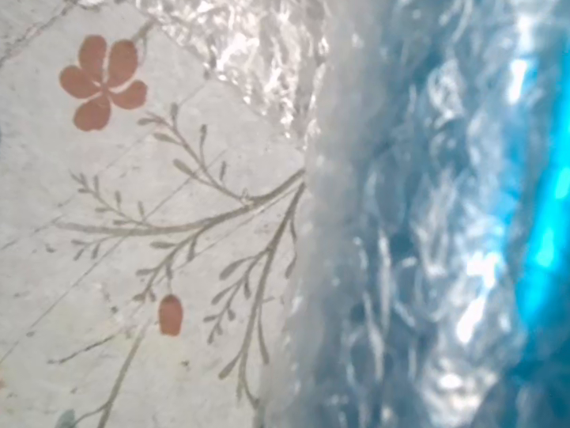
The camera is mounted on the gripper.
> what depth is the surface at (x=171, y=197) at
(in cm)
Approx. 12.2 cm.
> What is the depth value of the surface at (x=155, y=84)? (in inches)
Approx. 4.7 in.
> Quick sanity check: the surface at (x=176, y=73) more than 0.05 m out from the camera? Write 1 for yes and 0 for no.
1
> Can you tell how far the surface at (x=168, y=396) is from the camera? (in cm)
Approx. 12.6 cm.
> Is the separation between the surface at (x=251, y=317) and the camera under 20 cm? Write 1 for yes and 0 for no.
1
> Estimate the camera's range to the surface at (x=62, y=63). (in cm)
Approx. 12.3 cm.
